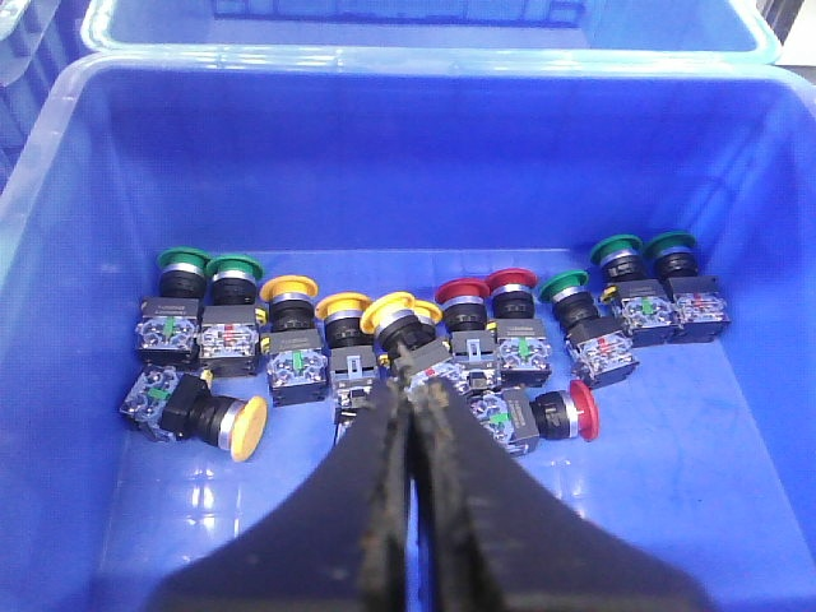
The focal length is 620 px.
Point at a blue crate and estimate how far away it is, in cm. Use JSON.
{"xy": [525, 31], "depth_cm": 67.5}
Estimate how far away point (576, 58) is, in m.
0.37
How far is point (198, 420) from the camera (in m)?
0.36
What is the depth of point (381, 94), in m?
0.36
